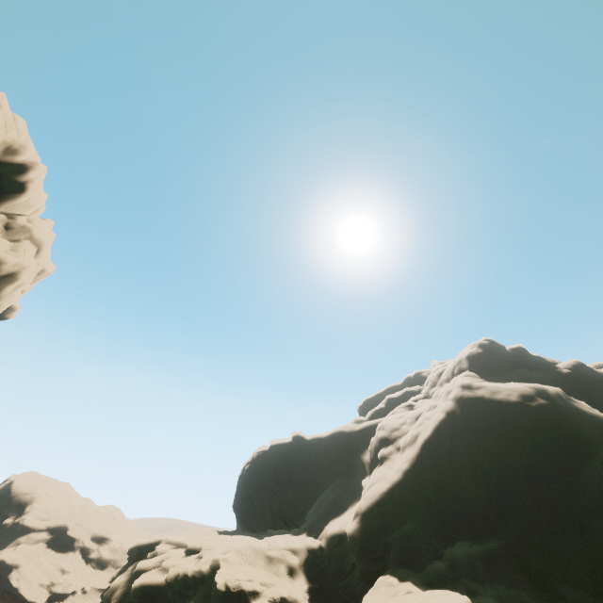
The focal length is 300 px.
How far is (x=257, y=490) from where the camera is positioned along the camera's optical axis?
44188 mm

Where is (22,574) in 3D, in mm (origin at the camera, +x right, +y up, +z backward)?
(-50874, -49673, -54906)

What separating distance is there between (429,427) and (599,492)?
1220cm

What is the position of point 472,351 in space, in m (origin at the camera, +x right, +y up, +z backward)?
(23.33, -6.88, -41.12)

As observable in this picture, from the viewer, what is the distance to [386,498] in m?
25.4

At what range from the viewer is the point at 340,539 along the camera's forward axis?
25750 mm

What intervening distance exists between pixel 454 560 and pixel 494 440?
10186 mm

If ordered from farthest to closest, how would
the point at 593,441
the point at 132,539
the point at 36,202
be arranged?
the point at 132,539
the point at 36,202
the point at 593,441

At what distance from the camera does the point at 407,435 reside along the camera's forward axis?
31453mm

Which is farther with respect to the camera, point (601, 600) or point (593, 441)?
point (593, 441)

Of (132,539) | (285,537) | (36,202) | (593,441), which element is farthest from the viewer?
(132,539)

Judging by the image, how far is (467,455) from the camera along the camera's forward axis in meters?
26.0

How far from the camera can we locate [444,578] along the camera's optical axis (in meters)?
18.5

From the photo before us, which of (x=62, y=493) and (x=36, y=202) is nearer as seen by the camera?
(x=36, y=202)

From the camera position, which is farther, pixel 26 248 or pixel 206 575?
pixel 26 248

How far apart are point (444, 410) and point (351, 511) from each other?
13.1m

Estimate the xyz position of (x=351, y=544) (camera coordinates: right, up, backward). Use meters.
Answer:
(3.94, -18.97, -23.58)

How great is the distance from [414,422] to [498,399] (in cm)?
958

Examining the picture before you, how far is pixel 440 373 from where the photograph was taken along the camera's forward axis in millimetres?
45094

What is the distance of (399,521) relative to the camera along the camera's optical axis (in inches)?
929

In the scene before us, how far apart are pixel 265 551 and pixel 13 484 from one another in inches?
3432

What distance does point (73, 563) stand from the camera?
61.4 meters

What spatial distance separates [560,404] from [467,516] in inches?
501
